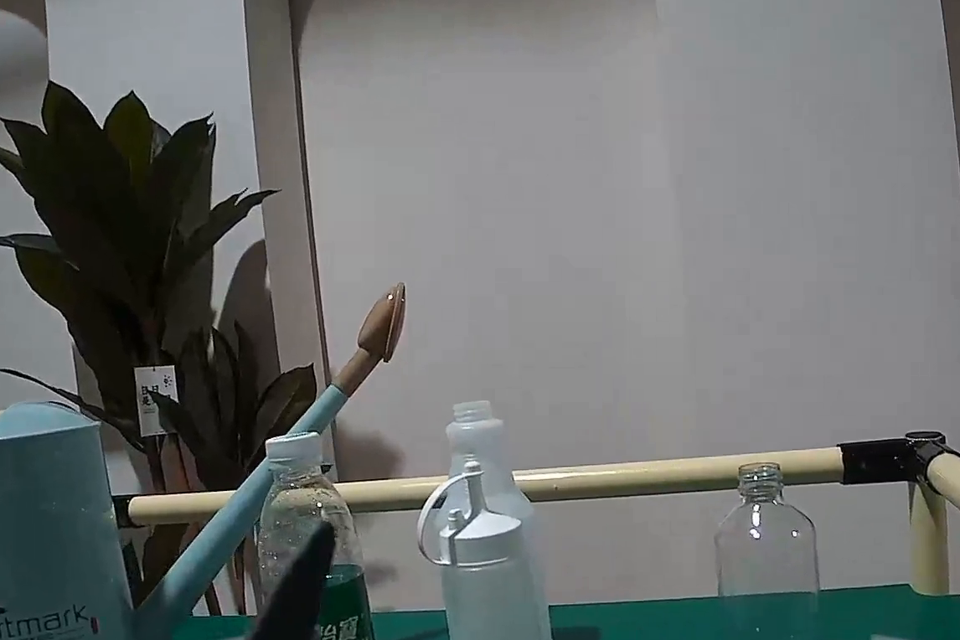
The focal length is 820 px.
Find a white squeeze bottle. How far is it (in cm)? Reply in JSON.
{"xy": [479, 550], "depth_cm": 44.8}
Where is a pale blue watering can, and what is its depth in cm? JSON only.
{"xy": [47, 608], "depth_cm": 48.1}
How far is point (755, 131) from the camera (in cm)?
142.3
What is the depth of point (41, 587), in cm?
47.9
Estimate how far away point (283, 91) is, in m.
1.661
